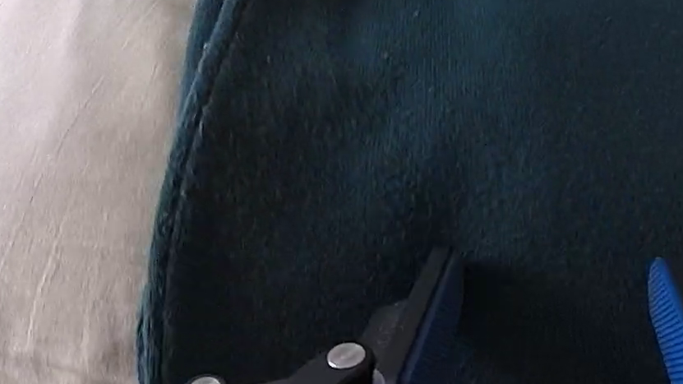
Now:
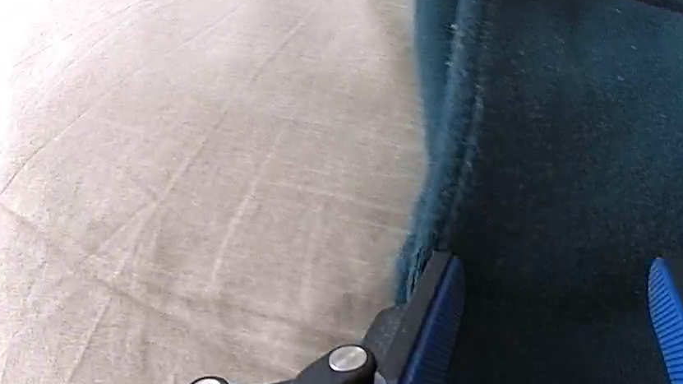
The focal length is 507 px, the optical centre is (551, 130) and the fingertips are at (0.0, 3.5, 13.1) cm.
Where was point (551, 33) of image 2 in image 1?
[316, 24]
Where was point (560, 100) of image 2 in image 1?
[302, 104]
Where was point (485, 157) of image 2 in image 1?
[200, 184]
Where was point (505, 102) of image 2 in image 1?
[234, 121]
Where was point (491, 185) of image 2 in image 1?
[208, 214]
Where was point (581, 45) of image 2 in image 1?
[350, 29]
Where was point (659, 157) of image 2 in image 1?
[416, 143]
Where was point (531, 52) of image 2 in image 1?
[281, 55]
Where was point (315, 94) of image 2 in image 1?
[101, 149]
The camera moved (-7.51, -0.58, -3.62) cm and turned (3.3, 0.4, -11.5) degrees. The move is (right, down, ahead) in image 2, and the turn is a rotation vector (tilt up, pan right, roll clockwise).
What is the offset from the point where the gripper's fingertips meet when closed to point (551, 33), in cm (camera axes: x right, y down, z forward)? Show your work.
Same point in image 1: (316, 24)
Lens distortion: too large to triangulate
Estimated depth ≈ 19.8 cm
Right of the camera = (x - centre x) · depth / focal length = (551 - 551) · 19.8 / 507 = 0.0 cm
Down from the camera = (y - centre y) · depth / focal length = (33 - 130) · 19.8 / 507 = -3.8 cm
From the fingertips = (right, down, depth) - fingertips = (0.0, -3.8, 19.8) - (0.0, 3.5, 13.1) = (0.0, -7.3, 6.7) cm
Is that point where the fingertips would close? no
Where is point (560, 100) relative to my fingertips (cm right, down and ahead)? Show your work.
Same point in image 1: (302, 104)
Lens distortion: noticeable, but triangulation still works here
Without the rotation = (302, 104) rotated by (-3.3, -0.4, 11.5) degrees = (306, 84)
Parallax in x = 306 - 560 = -254 px
Pixels from centre = 306 - 551 = -245 px
Depth = (focal length · move right - pixels from centre · move ahead) / parallax = (507 · (-7.51) - (-245) · (-3.62)) / (-254) = (-3807.57 - 886.9) / (-254) = -4694.47 / (-254) = 18.5 cm
Right of the camera = (x - centre x) · depth / focal length = (560 - 551) · 18.5 / 507 = 0.3 cm
Down from the camera = (y - centre y) · depth / focal length = (100 - 130) · 18.5 / 507 = -1.1 cm
From the fingertips = (right, down, depth) - fingertips = (0.3, -1.1, 18.5) - (0.0, 3.5, 13.1) = (0.3, -4.6, 5.4) cm
Is that point where the fingertips would close? no
